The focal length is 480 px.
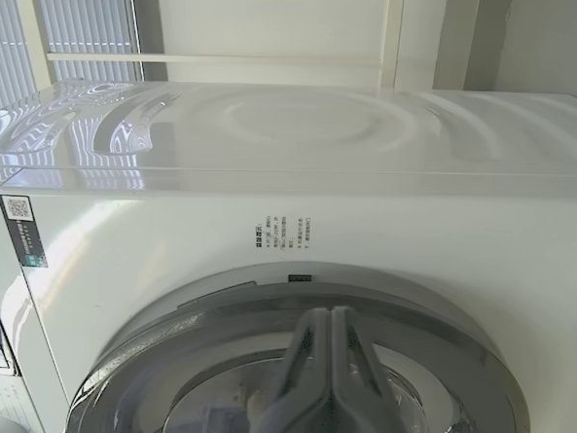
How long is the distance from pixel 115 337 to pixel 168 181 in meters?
0.158

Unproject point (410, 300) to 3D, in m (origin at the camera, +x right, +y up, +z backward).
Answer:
(0.097, -0.067, -0.370)

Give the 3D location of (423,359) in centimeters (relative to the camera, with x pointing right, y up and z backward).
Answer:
(11.4, -12.1, -38.8)

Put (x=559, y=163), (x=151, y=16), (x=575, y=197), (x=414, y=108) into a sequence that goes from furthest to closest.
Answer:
(x=151, y=16), (x=414, y=108), (x=559, y=163), (x=575, y=197)

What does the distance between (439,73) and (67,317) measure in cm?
91.6

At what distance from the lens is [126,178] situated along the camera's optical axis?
1.282 feet

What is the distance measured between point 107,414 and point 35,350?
9.4 centimetres

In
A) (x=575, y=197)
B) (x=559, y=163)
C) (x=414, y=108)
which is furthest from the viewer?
(x=414, y=108)

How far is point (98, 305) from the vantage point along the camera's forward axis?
0.417 metres

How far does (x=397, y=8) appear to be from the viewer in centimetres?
98.0

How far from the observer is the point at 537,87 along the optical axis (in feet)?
2.622

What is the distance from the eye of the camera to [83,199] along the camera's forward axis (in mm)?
374

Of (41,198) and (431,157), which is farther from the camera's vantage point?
(431,157)

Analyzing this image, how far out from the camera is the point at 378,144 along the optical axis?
1.529ft

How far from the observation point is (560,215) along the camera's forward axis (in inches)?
14.52

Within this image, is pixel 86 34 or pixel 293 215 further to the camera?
pixel 86 34

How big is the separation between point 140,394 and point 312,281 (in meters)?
0.191

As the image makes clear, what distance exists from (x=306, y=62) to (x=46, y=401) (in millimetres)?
807

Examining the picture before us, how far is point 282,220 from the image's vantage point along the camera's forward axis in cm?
37.5

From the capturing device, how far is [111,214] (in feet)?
1.236

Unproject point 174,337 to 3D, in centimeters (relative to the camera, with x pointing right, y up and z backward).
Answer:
(-9.0, -9.7, -37.8)

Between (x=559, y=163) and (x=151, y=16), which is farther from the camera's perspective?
(x=151, y=16)

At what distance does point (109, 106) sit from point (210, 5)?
1.737 ft
